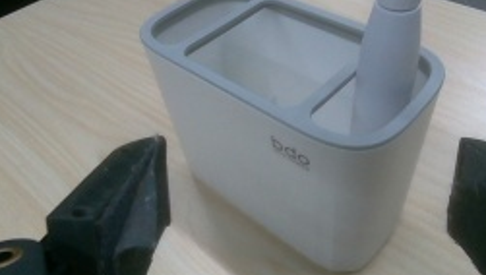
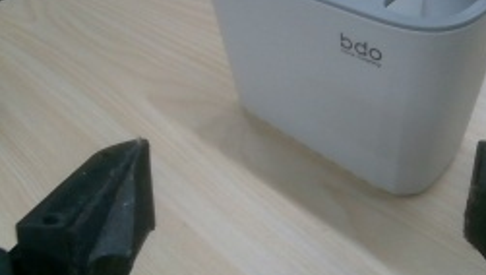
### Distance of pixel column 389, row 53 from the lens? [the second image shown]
6.3 inches

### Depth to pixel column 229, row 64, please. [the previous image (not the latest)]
10.1 inches

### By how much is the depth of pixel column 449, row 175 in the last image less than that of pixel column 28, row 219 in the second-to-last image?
2.2 inches

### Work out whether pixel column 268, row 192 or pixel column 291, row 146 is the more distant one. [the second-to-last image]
Pixel column 268, row 192

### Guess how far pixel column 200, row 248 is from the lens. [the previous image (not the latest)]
10.2 inches

